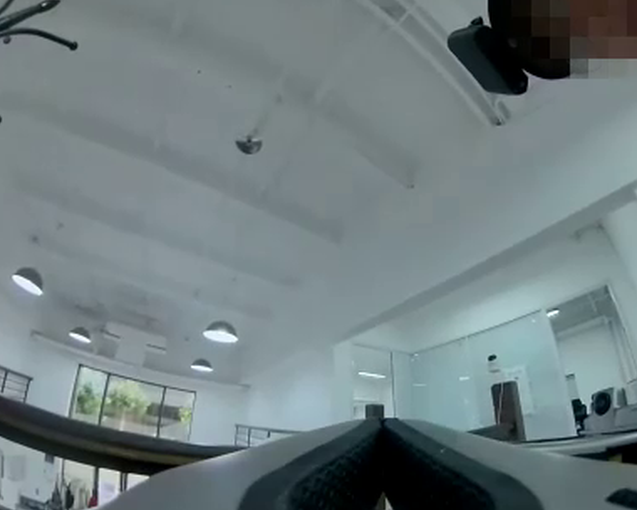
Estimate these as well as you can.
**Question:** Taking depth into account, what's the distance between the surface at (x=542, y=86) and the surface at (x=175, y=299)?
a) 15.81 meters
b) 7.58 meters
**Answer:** b) 7.58 meters

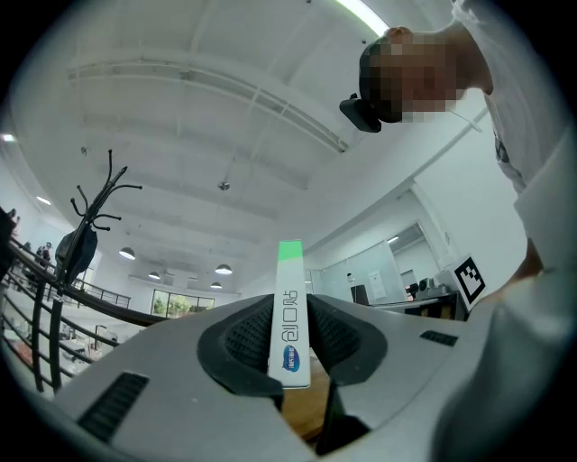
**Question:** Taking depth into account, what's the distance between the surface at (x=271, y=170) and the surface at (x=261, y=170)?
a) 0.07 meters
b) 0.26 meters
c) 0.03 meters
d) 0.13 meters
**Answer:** b) 0.26 meters

